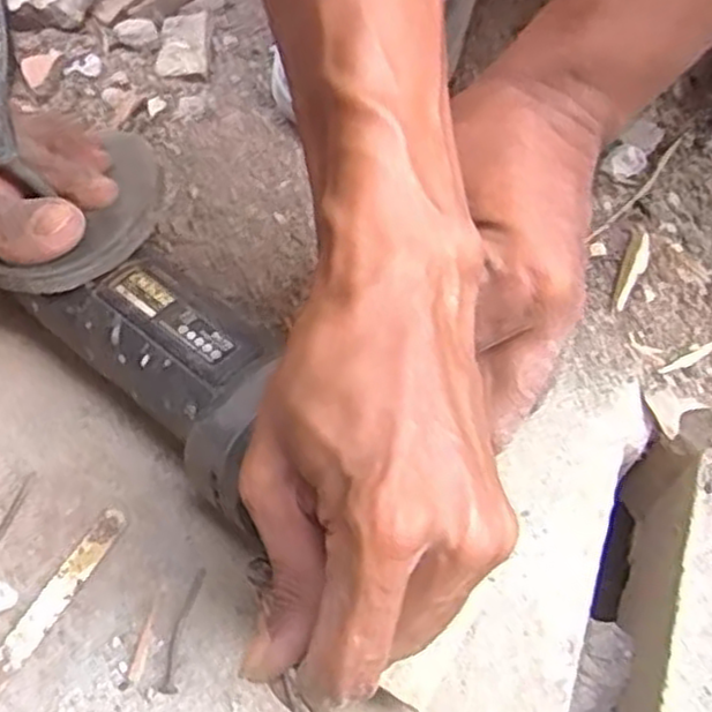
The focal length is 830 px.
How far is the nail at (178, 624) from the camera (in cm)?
33.5
